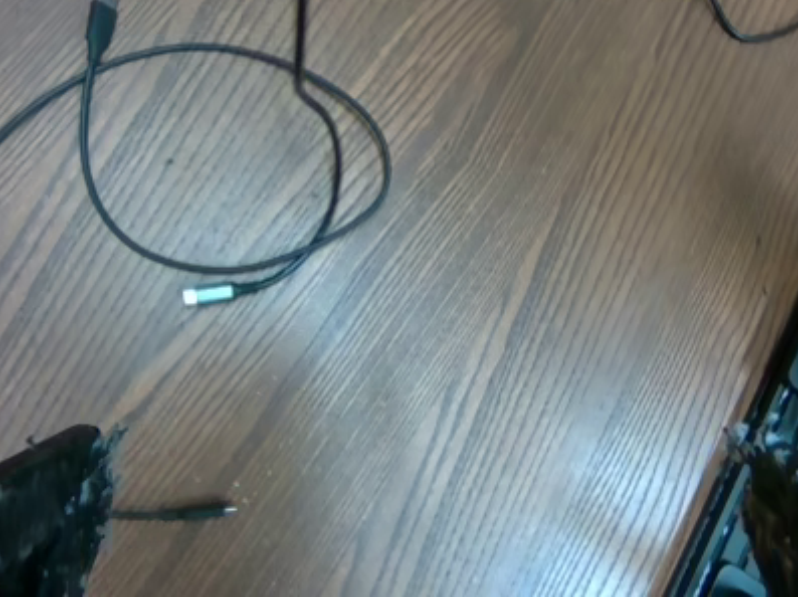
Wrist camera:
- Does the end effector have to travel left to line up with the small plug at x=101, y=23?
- Yes
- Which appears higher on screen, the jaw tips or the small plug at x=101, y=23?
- The small plug at x=101, y=23
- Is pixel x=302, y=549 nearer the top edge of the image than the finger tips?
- No
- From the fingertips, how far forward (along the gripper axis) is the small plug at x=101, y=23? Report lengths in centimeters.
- 35.3 centimeters
